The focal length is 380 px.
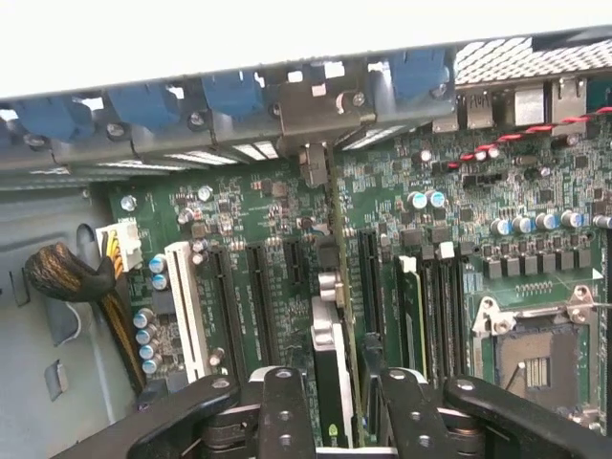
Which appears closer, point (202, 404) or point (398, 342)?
point (202, 404)

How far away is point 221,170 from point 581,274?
0.706 ft

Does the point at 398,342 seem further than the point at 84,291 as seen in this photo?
Yes

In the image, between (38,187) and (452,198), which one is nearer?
(38,187)

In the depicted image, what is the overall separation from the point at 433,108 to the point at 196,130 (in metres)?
0.060

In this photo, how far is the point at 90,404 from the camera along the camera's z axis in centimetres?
17.6

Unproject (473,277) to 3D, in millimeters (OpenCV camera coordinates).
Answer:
(97, 25, 216)

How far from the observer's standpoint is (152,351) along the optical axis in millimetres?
209

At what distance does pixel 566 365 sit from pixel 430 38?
0.802 feet

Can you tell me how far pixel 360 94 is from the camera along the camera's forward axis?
9.4 centimetres

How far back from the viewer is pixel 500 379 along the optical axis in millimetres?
223

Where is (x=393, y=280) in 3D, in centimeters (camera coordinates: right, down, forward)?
(5.0, 2.6, 21.4)

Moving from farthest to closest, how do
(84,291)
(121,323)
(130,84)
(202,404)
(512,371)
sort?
(512,371), (121,323), (84,291), (202,404), (130,84)

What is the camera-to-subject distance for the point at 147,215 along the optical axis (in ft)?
0.674

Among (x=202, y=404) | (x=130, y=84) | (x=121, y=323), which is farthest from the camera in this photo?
(x=121, y=323)

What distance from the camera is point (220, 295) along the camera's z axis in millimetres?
206

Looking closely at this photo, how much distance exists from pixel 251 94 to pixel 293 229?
0.129 meters

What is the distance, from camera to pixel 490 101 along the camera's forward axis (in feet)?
0.611

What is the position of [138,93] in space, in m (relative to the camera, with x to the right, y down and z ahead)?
(-0.036, -0.030, 0.080)

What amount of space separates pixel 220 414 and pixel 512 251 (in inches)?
7.33

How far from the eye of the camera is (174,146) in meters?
0.096

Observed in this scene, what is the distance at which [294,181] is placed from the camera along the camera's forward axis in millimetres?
205

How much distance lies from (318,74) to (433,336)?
17.5 centimetres
